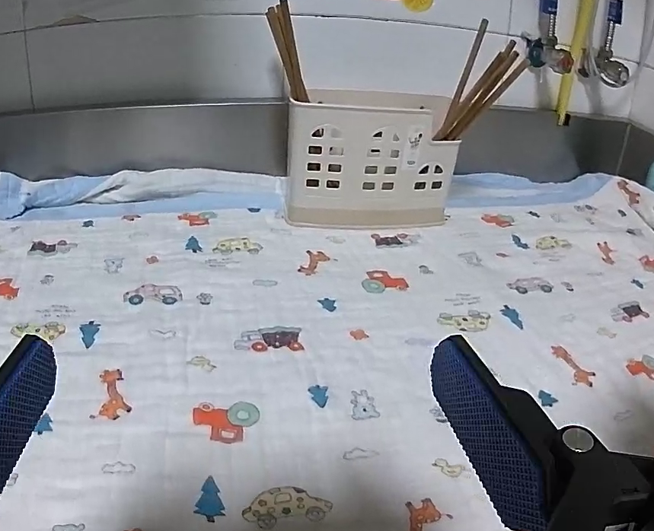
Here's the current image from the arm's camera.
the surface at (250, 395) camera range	12.8 inches
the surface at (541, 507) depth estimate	2.6 inches
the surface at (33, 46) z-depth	17.6 inches
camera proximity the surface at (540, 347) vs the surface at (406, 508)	the surface at (406, 508)
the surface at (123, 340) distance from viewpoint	13.7 inches
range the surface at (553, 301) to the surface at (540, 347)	3.1 inches
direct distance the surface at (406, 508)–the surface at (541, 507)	8.8 inches
